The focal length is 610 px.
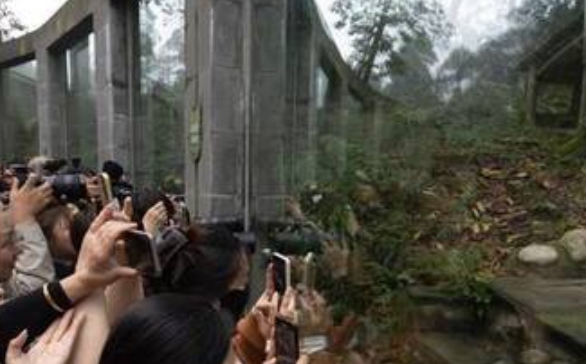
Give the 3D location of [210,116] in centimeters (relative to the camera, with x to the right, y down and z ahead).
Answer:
(-66, -53, 526)

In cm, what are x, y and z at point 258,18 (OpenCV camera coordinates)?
(-26, -139, 544)

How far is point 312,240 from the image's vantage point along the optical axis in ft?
16.2

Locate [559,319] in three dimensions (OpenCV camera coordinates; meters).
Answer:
(1.39, 0.72, 2.96)

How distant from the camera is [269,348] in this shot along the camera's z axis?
6.60 feet

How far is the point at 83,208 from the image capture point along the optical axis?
413 centimetres

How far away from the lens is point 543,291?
11.5 feet

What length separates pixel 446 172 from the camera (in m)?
5.32

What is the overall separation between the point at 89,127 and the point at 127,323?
31.2 ft

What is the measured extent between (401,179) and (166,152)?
3.50 meters

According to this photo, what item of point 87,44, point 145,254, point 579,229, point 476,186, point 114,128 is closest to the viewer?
point 145,254

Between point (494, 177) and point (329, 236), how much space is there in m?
1.56

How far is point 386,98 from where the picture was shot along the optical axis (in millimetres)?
5518

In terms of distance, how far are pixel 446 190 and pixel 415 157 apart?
1.59ft

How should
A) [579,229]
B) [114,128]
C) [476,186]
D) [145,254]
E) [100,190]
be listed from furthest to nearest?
[114,128]
[476,186]
[579,229]
[100,190]
[145,254]

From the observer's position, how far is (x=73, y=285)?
1.85 metres

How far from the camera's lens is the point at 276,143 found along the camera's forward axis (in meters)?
5.57

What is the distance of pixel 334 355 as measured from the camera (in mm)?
3221

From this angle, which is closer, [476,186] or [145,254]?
[145,254]

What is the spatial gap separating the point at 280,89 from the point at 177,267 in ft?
11.4

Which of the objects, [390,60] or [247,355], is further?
[390,60]

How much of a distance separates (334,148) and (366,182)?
588mm

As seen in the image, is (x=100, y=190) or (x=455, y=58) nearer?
(x=100, y=190)
